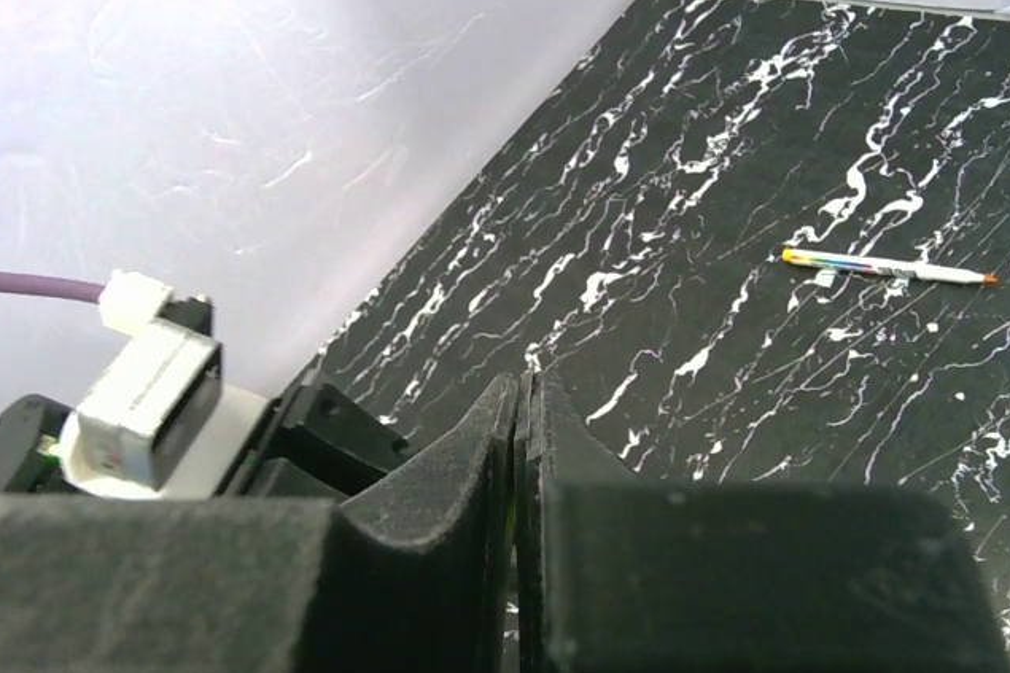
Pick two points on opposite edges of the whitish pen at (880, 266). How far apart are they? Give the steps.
Actual size ≈ 13.5 cm
Edge pixels: (780, 255), (996, 280)
Size in the image = sqrt((996 - 780)^2 + (280 - 255)^2) = 217 px
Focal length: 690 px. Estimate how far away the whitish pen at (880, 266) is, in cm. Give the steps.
Distance = focal length * actual size / size in the image = 690 * 13.5 / 217 = 42.9 cm
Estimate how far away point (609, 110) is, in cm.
71.1
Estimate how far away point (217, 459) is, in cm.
24.2
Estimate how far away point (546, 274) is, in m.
0.63
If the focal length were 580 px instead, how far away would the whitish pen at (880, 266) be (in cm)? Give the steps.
Distance = focal length * actual size / size in the image = 580 * 13.5 / 217 = 36.1 cm
